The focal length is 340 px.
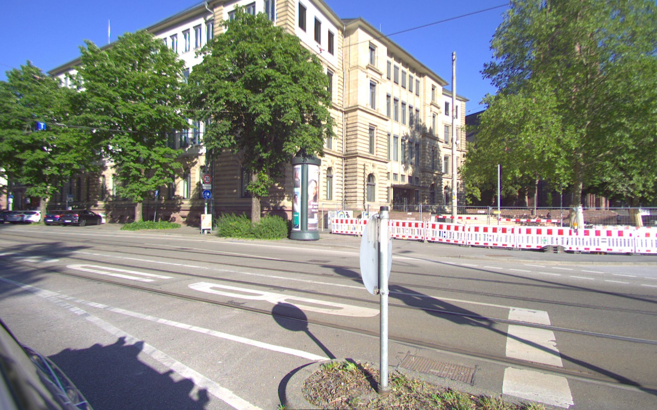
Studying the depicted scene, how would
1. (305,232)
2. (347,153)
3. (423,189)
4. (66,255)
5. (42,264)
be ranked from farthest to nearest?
(423,189), (347,153), (305,232), (66,255), (42,264)

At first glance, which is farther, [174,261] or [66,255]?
[66,255]

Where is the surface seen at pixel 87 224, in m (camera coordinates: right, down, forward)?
(-22.75, 1.95, 32.88)

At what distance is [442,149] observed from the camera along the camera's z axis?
51066 millimetres

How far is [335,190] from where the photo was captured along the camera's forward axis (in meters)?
32.7

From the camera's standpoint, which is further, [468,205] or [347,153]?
[468,205]

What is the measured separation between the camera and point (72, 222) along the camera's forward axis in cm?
3132

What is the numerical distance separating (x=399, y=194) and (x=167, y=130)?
29.8 m

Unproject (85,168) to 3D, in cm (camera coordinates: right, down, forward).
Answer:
(-2401, -342, 3441)

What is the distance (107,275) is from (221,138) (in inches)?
390

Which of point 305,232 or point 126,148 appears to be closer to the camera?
point 305,232

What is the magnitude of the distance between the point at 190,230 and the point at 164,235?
4.28 meters

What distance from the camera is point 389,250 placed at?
14842 mm

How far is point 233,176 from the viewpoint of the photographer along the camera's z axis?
2828cm

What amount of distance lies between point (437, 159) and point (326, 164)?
2189cm

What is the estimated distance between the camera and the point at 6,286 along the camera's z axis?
22.3 ft

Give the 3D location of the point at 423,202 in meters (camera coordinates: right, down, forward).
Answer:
(12.83, -0.22, 43.57)

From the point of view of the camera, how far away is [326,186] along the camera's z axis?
32.1m

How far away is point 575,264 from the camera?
35.8ft

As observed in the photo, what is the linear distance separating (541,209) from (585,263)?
6375 centimetres

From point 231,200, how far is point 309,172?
40.3 ft

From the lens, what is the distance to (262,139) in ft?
67.6

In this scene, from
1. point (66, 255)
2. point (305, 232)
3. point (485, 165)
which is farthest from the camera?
point (485, 165)
